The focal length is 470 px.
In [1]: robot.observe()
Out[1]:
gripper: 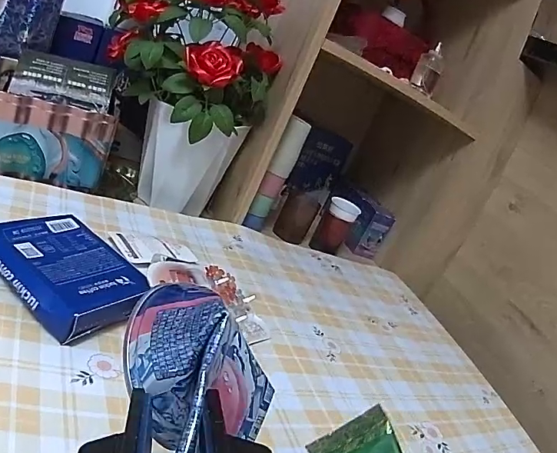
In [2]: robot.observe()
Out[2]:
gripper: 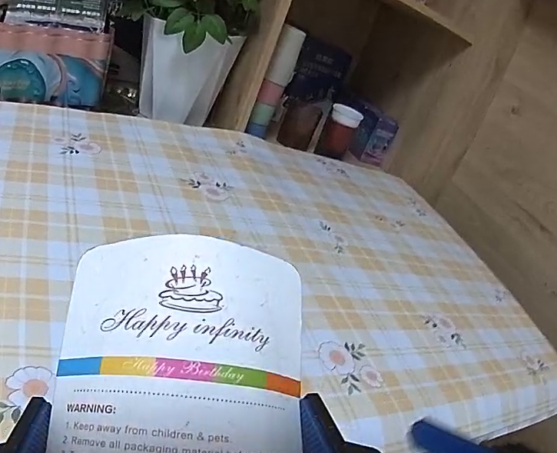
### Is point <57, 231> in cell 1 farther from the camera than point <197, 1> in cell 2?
nope

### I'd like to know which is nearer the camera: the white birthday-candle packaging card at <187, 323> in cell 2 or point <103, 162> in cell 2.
the white birthday-candle packaging card at <187, 323> in cell 2

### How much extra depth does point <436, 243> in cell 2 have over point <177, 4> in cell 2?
roughly 149 mm

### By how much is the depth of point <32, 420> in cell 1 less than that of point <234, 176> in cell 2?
372 mm

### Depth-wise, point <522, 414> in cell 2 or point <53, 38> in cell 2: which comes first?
point <522, 414> in cell 2

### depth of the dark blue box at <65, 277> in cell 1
roughly 410 mm

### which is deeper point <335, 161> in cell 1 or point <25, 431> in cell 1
point <335, 161> in cell 1

